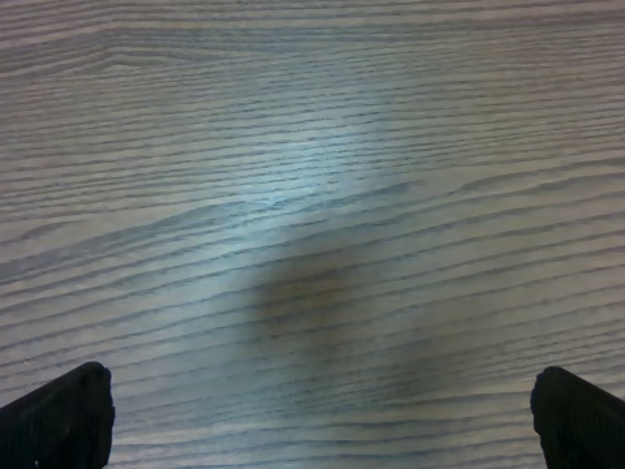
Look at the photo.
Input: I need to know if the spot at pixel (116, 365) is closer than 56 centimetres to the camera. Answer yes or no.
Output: Yes
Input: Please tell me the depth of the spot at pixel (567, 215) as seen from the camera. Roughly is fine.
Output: Approx. 23 centimetres
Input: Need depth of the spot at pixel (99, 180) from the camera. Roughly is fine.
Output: Approx. 23 centimetres
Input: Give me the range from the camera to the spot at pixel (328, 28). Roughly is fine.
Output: Approx. 23 centimetres
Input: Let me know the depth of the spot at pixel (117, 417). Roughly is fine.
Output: Approx. 23 centimetres
